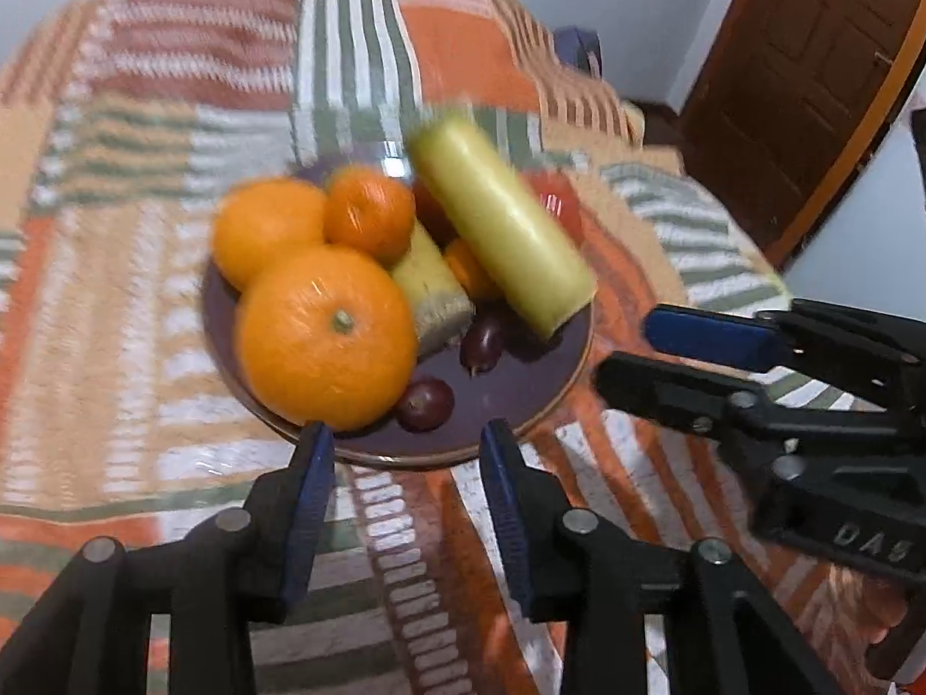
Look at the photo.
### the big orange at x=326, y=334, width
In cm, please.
About 6.2 cm, judging by the image.

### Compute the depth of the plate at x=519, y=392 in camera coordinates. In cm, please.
Estimated at 19.1 cm.

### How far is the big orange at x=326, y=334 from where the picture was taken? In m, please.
Approximately 0.144 m.

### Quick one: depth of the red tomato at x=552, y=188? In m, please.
I'd estimate 0.215 m.

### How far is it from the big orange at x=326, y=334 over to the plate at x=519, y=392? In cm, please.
Around 9.0 cm, point to point.

